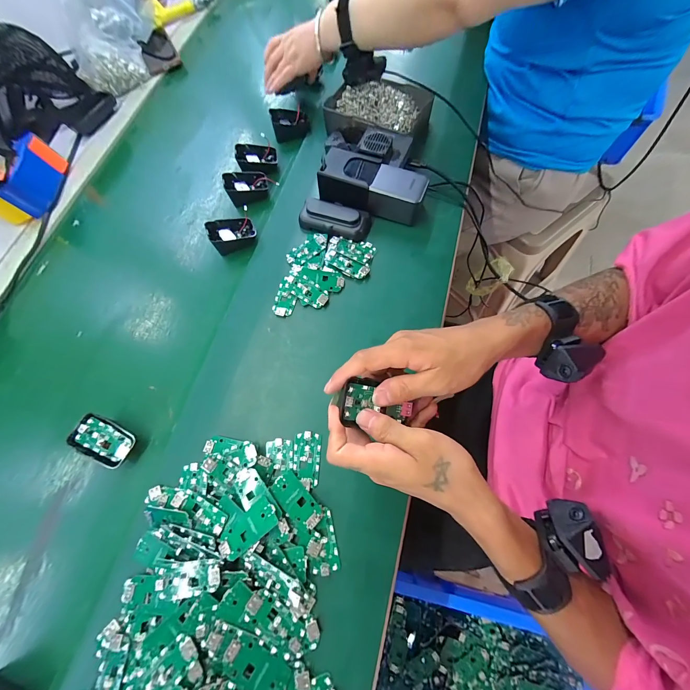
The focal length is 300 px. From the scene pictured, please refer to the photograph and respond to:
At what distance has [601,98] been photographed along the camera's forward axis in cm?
49.0

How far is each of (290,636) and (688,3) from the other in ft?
2.97

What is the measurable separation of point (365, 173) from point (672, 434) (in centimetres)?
43.5

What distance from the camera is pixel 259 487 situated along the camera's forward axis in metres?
0.33

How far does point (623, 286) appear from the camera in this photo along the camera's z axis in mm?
315

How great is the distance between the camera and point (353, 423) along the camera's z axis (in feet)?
0.85

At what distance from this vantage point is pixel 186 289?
463 mm

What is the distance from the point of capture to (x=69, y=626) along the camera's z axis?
32.5 centimetres

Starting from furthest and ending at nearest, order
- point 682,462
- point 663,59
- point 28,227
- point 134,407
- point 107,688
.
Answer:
point 28,227 > point 663,59 > point 134,407 > point 107,688 > point 682,462

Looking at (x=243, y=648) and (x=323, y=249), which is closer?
(x=243, y=648)

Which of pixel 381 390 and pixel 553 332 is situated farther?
pixel 553 332

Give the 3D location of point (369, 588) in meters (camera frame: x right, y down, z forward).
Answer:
(0.026, 0.252, 0.309)

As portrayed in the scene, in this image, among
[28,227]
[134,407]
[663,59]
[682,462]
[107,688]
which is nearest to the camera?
[682,462]

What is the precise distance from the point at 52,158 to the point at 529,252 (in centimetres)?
101.8

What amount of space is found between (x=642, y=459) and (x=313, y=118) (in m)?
0.69

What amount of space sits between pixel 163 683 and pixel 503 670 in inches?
22.20

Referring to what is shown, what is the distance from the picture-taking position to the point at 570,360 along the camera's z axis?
273 mm

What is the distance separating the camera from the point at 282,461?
1.152 ft

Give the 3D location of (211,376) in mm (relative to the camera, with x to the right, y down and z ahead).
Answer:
(-181, 42, 405)

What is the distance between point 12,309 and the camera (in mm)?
514

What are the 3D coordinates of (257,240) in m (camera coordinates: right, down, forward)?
(-0.139, -0.166, 0.474)

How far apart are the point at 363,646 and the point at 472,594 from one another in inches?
11.77
